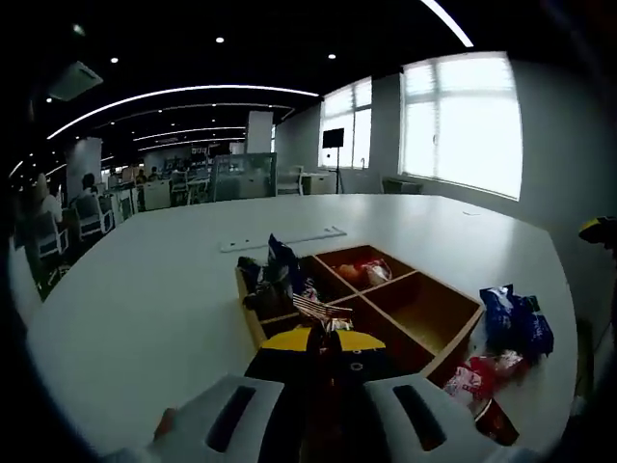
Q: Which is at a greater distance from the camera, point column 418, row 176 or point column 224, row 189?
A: point column 418, row 176
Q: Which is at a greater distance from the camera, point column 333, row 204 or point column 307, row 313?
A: point column 333, row 204
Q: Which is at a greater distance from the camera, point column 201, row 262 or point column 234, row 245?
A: point column 234, row 245
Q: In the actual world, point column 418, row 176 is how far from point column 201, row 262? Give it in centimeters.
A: 269.1
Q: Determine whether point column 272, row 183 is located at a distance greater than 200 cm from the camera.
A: no
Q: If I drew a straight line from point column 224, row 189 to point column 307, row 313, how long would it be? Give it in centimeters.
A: 124.3
